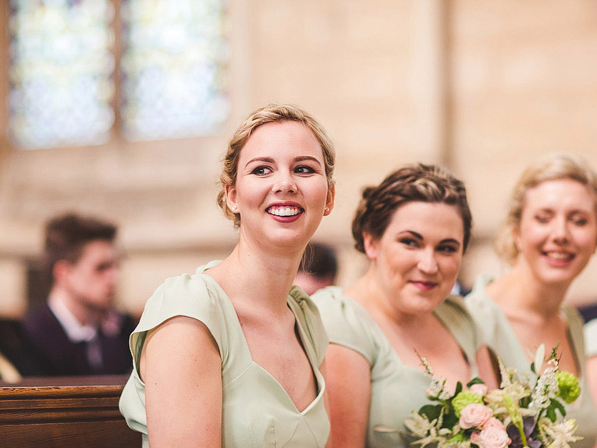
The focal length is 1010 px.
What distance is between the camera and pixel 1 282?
888 cm

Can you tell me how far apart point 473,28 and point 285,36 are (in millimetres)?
1502

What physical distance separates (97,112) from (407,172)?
686cm

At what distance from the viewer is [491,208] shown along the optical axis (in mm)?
7589

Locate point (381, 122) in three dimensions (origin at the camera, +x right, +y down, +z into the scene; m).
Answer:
(0.64, -0.78, 7.83)

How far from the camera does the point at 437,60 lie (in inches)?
300

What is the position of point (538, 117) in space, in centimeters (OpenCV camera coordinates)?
(176, -78, 751)

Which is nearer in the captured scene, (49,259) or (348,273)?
(49,259)

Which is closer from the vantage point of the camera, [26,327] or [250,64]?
[26,327]

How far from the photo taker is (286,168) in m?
2.31

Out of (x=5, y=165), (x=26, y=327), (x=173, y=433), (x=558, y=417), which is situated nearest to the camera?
(x=173, y=433)

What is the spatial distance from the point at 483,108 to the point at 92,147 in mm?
3615

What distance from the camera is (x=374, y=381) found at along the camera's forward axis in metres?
2.75

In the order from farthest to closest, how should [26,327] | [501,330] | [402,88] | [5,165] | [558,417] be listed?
[5,165] → [402,88] → [26,327] → [501,330] → [558,417]

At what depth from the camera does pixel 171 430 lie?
81.7 inches

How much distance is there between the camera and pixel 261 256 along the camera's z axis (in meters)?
2.34

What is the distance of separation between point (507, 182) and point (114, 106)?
3730mm

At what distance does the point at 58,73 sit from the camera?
9.47 metres

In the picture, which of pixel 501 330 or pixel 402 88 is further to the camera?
pixel 402 88

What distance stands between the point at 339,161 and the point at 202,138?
143cm

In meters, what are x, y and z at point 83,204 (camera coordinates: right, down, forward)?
(-1.89, -0.18, 8.86)

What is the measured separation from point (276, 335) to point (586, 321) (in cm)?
380

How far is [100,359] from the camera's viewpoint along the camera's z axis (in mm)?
5589
